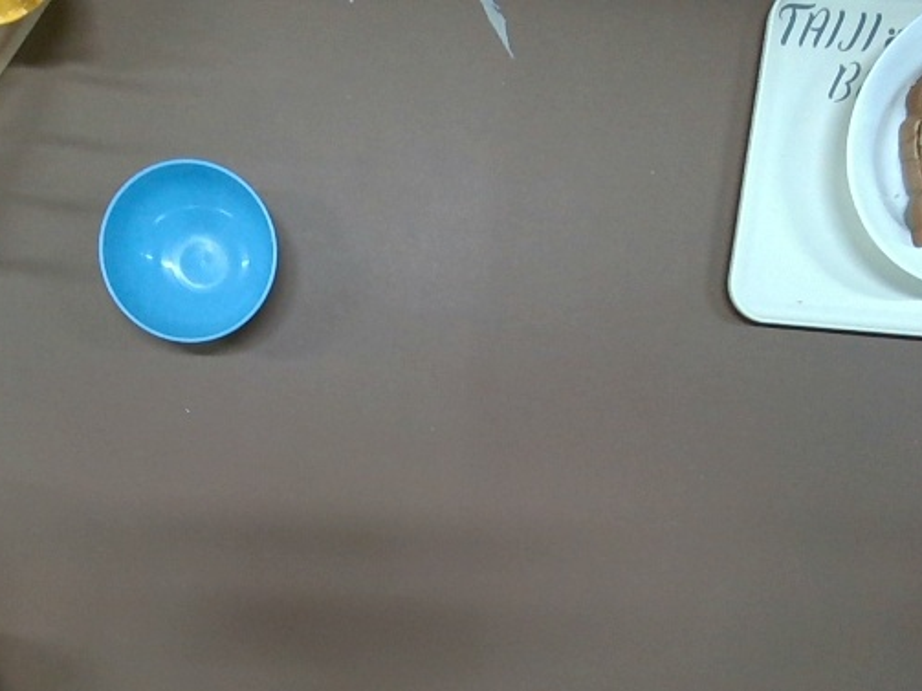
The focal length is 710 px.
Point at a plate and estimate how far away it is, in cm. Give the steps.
Pixel: (878, 110)
Edges: (894, 39), (894, 263)
Size in pixels = 263 − 39 = 224 px
Physical size ≈ 16.9 cm
Depth = focal length × physical size / size in pixels = 710 × 16.9 / 224 = 53.6 cm
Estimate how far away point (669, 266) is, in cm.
58.0
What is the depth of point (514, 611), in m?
0.621
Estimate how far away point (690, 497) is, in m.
0.606
